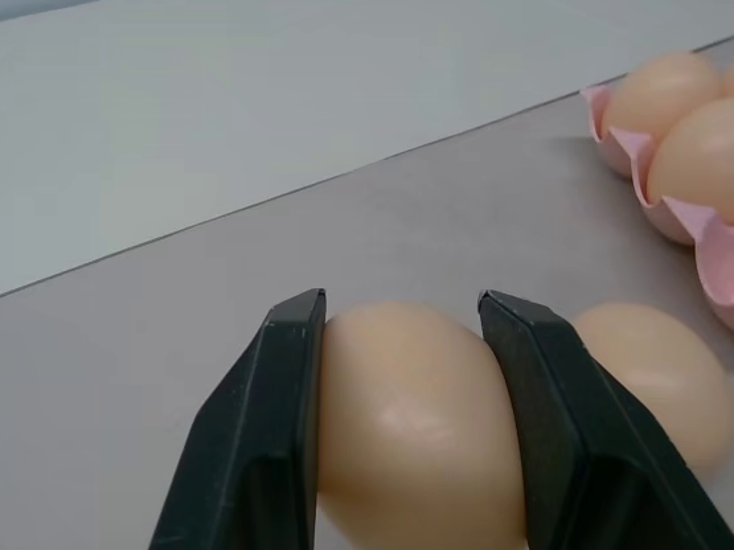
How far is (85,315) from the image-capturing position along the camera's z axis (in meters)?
0.188

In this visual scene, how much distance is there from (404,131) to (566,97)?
0.087m

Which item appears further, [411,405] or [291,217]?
[291,217]

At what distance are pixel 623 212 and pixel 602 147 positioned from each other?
31 millimetres

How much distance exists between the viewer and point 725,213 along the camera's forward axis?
0.547ft

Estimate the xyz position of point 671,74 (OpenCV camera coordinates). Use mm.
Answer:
(114, -75, 196)

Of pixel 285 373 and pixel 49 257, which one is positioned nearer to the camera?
pixel 285 373

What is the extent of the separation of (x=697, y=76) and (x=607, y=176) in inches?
1.84

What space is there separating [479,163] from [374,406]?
180mm

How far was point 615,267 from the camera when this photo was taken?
185 millimetres

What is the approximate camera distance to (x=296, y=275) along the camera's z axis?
0.193 metres

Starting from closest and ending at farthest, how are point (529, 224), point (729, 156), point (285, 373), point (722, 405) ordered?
point (285, 373) → point (722, 405) → point (729, 156) → point (529, 224)

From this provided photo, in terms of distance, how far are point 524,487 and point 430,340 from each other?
0.083 ft

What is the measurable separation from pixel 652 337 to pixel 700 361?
1.1cm

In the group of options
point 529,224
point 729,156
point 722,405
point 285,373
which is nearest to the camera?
point 285,373

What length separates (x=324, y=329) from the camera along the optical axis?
3.63 inches

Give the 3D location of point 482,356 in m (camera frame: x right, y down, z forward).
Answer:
(0.019, 0.013, 0.086)

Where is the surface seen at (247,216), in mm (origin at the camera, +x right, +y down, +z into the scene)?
(-50, -25, 219)

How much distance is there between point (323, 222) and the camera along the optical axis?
21.2 centimetres

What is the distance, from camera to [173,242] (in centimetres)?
21.1

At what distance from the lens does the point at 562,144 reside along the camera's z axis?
0.784ft

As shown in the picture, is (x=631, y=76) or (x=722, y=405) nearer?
(x=722, y=405)

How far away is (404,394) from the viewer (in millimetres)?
76
